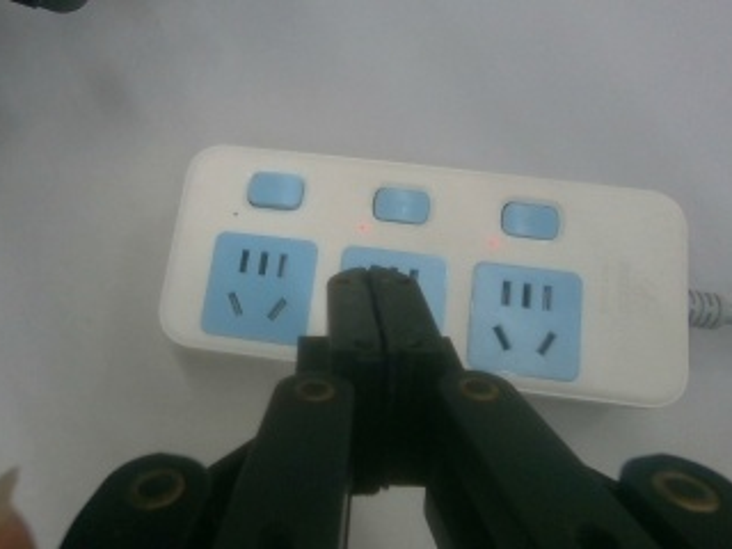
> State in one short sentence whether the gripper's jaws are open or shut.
The gripper's jaws are shut.
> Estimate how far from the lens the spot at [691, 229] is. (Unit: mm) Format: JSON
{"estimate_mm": 199}
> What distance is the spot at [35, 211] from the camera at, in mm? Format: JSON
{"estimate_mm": 189}
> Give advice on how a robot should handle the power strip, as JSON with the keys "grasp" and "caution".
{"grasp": "grip the plastic casing across its narrower side, away from the switches", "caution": "do not poke anything into the socket slots or tug on the cord"}
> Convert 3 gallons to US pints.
24 US pints
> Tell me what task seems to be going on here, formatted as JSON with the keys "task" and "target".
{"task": "positioning the gripper over an object, perhaps to press a switch or pick it up", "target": "white power strip with blue sockets and switches"}
